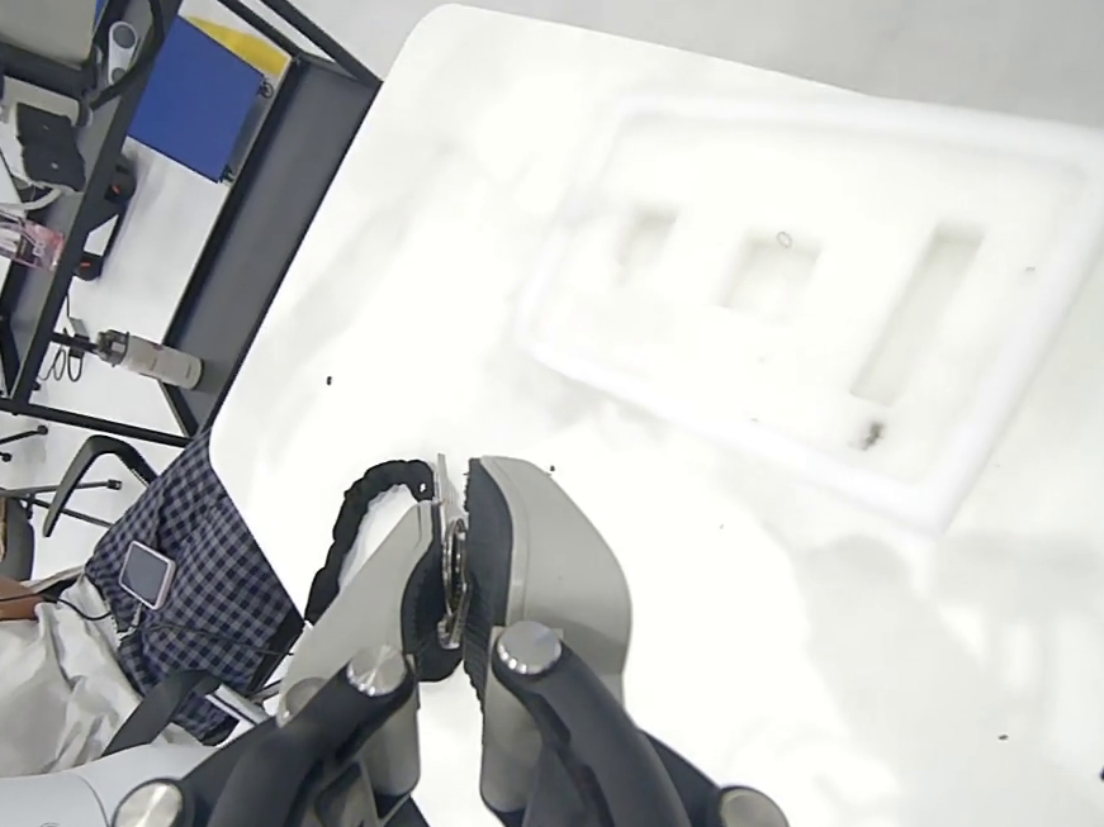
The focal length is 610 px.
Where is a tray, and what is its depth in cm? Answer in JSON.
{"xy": [1050, 277], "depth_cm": 26.7}
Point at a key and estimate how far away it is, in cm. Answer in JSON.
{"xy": [446, 547], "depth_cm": 11.7}
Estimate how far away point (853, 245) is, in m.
0.328
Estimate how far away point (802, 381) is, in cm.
33.6
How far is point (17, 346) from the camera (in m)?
1.085
